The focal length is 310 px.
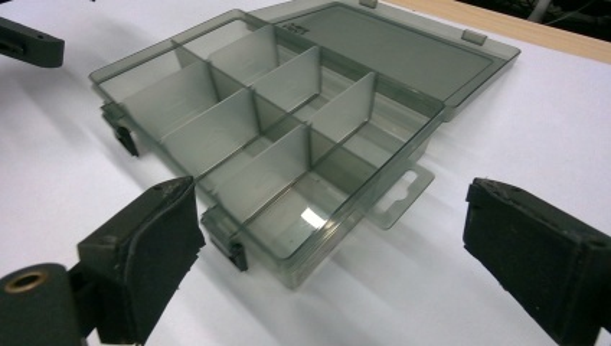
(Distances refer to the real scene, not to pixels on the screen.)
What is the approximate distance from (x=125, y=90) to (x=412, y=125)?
8.12 inches

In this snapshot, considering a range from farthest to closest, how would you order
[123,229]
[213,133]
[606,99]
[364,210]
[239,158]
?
[606,99], [239,158], [213,133], [364,210], [123,229]

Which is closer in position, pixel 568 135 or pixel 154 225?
pixel 154 225

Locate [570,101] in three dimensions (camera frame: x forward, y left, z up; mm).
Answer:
(234, -199, 53)

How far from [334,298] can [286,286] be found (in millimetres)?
25

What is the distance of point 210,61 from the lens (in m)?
0.215

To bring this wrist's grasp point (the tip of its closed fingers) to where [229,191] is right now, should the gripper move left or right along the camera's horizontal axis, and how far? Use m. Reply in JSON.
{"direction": "left", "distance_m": 0.046}

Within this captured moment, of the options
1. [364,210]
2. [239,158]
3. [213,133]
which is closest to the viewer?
[364,210]

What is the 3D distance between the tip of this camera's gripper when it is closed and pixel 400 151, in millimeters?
62

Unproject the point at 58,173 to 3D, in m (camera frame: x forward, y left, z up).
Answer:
(0.211, 0.167, -0.001)

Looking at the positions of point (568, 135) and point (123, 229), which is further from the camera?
point (568, 135)

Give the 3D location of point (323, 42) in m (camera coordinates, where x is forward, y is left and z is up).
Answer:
(0.302, -0.018, 0.125)

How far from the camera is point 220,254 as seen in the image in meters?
0.171

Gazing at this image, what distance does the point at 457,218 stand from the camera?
0.179 m

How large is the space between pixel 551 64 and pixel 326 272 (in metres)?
0.263

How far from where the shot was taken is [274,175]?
17.9 centimetres

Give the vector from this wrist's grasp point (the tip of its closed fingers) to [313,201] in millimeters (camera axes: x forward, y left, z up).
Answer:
(76, 4, -11)

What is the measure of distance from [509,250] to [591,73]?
26.7 cm

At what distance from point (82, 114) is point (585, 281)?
1.008 ft

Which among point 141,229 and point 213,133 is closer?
point 141,229

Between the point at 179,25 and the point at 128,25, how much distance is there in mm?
57

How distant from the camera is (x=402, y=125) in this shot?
8.49 inches

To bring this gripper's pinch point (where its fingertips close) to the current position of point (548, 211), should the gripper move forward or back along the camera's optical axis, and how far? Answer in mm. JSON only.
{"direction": "back", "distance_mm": 39}

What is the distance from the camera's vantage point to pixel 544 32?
1.113 ft

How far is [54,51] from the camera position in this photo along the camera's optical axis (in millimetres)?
206

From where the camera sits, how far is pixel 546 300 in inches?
2.76

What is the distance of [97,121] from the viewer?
243 mm
